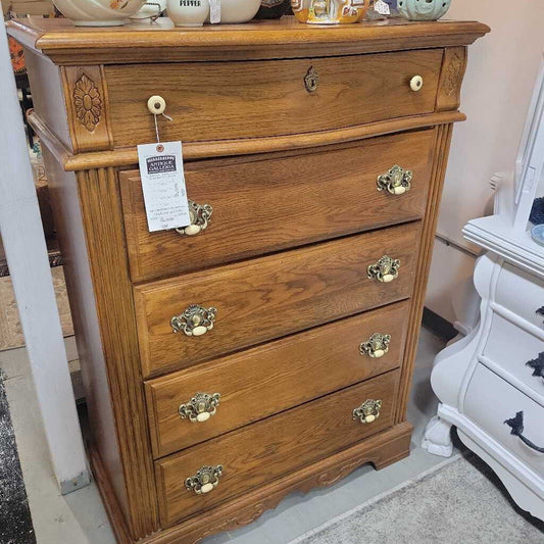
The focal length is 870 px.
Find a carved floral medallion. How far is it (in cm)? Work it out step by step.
Position in the image: (87, 102)
Edges: (83, 73), (91, 132)
Apparent size = sqrt((91 - 83)**2 + (132 - 73)**2) = 60 px
Physical size ~ 10.0 cm
Distance from the camera = focal length * physical size / apparent size = 870 * 10.0 / 60 = 145.0 cm
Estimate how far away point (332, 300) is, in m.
1.935
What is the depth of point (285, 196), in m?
1.737
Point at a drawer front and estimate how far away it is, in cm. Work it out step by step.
Position in the image: (269, 95)
Edges: (110, 107), (435, 83)
Apparent size = sqrt((435 - 110)**2 + (107 - 83)**2) = 326 px
Physical size ~ 60.7 cm
Distance from the camera = focal length * physical size / apparent size = 870 * 60.7 / 326 = 162.0 cm
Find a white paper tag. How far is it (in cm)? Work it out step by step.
Position in the image: (163, 186)
Edges: (158, 144), (168, 228)
Apparent size = sqrt((168 - 158)**2 + (228 - 144)**2) = 85 px
Physical size ~ 15.3 cm
Distance from the camera = focal length * physical size / apparent size = 870 * 15.3 / 85 = 156.6 cm
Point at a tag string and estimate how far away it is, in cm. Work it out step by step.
Position in the image: (156, 125)
Edges: (157, 143), (162, 113)
Apparent size = sqrt((162 - 157)**2 + (143 - 113)**2) = 30 px
Physical size ~ 5.3 cm
Distance from the camera = focal length * physical size / apparent size = 870 * 5.3 / 30 = 153.7 cm
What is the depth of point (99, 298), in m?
1.642
